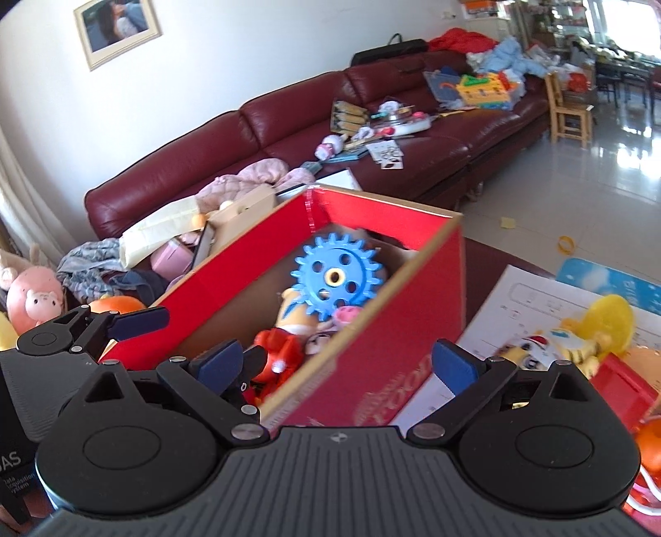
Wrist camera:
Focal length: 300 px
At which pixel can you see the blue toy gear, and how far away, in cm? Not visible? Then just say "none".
<337, 278>, 42 cm

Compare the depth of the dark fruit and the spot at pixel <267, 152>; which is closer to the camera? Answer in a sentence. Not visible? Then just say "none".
none

